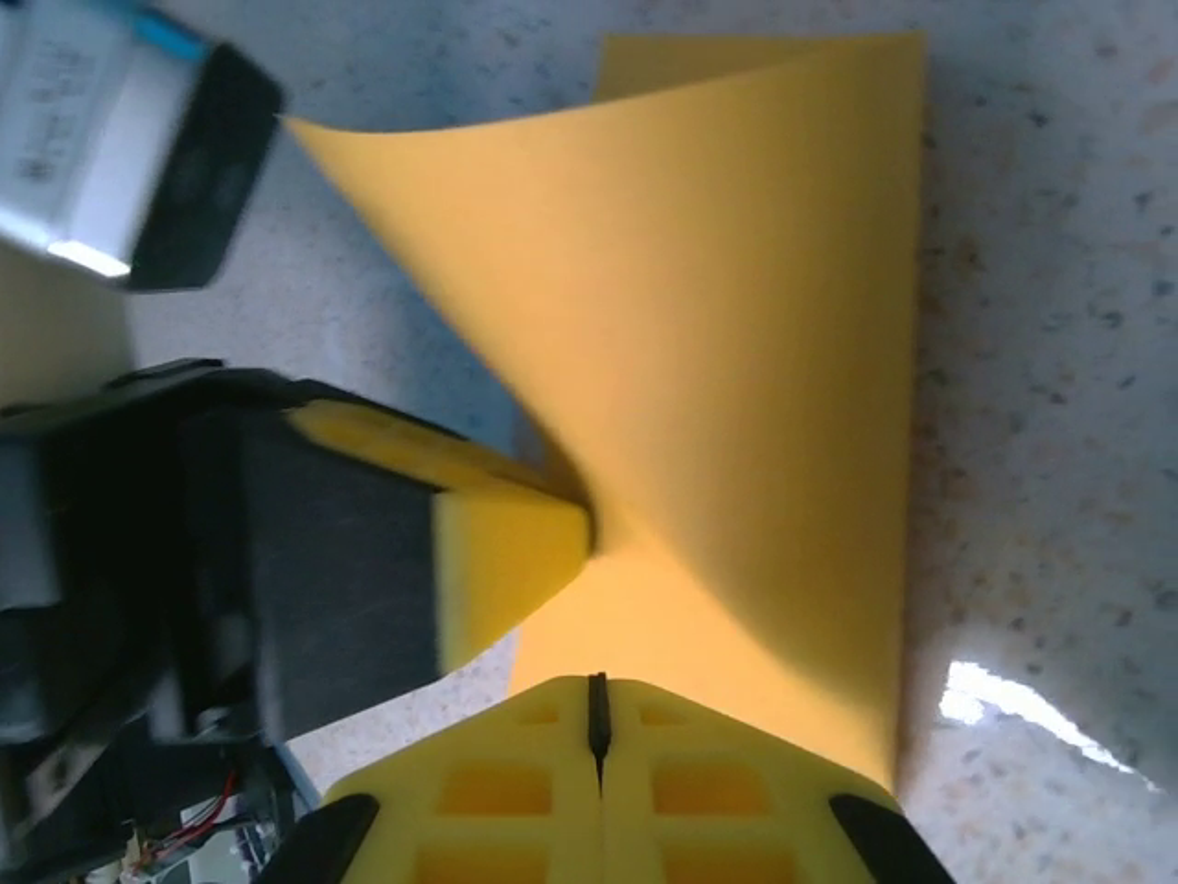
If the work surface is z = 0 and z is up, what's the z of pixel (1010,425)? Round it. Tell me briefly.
Relative to the work surface, the height of pixel (1010,425) is 0 inches.
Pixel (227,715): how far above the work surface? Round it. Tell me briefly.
Measured up from the work surface, pixel (227,715) is at 3 inches.
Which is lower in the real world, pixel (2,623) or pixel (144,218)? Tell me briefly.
The one that's lower is pixel (144,218).
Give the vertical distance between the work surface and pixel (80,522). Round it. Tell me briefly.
Pixel (80,522) is 4 inches above the work surface.
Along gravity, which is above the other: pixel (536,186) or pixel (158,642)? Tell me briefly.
The one that's higher is pixel (158,642).
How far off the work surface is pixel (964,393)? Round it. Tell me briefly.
Measured up from the work surface, pixel (964,393) is at 0 inches.
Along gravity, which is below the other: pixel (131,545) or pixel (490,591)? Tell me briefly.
Of pixel (131,545) and pixel (490,591), pixel (490,591) is lower.
